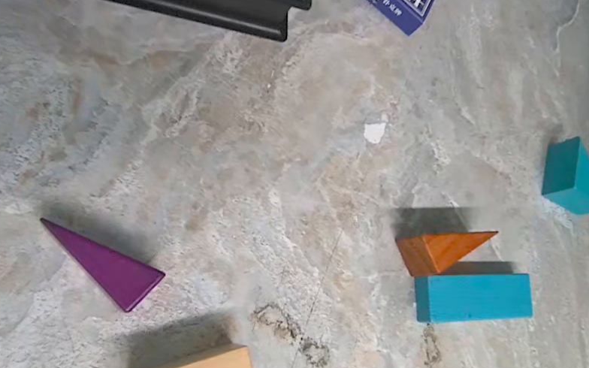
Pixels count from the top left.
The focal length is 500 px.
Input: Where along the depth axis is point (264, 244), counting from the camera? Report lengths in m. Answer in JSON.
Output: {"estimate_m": 0.301}
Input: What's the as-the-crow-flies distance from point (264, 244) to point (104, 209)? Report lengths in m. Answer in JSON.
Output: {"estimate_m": 0.092}
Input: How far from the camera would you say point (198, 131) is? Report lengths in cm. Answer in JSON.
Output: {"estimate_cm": 29.8}
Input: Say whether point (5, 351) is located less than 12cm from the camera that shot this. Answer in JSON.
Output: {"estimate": false}
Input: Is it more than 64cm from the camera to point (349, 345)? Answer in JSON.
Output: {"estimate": false}
